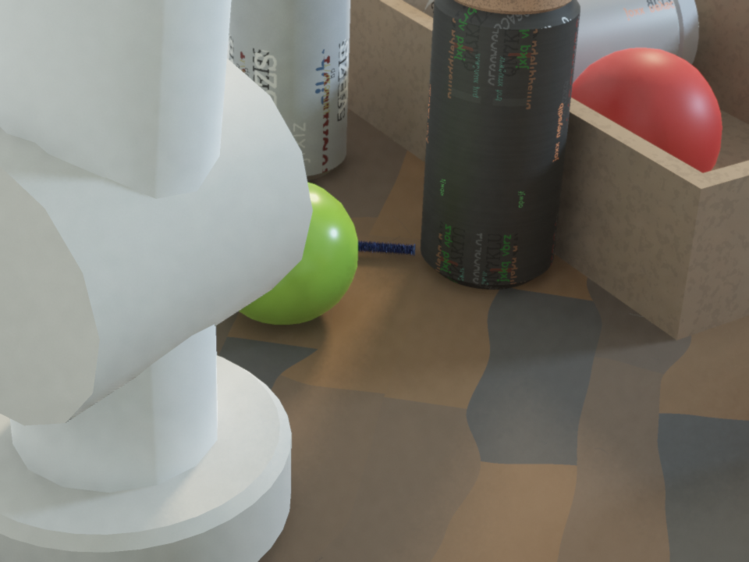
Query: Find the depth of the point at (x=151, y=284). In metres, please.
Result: Roughly 0.447 m from the viewpoint.
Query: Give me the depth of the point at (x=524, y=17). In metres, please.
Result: Estimated at 0.626 m.
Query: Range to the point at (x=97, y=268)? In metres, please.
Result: 0.429 m.
